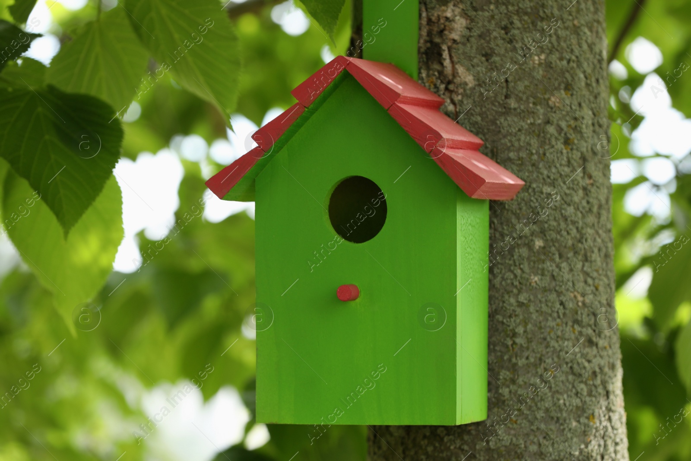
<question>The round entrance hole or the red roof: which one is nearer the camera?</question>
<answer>The red roof</answer>
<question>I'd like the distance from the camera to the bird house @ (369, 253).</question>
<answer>19.4 inches</answer>
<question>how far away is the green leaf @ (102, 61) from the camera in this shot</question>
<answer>21.0 inches</answer>
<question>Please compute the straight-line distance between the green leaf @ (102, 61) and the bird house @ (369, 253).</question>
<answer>7.6 inches</answer>
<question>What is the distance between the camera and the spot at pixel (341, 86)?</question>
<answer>19.8 inches</answer>
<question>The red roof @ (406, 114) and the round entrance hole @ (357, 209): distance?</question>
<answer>4.7 inches</answer>
